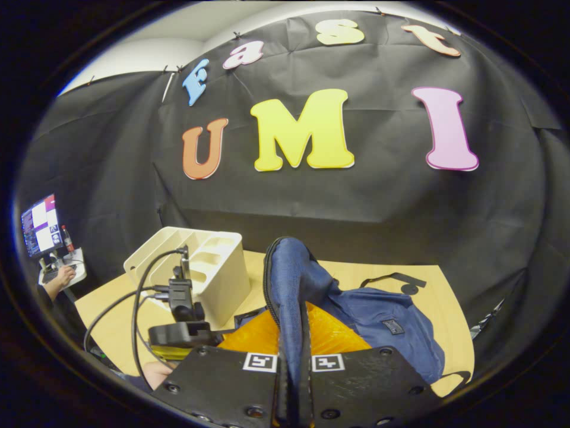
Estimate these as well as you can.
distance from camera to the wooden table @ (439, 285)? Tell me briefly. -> Estimated at 39.8 centimeters.
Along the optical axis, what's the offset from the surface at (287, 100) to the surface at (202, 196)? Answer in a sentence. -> It's 26.6 centimeters deeper.
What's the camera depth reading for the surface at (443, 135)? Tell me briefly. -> Somewhere near 35.0 centimeters.
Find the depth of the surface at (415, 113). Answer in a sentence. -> It's roughly 38.1 centimeters from the lens.
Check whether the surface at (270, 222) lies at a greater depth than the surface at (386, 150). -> yes
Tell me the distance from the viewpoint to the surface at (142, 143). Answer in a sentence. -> The surface at (142, 143) sits about 83.7 centimeters away.
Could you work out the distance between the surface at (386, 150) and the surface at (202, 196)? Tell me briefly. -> Looks like 75.7 centimeters.
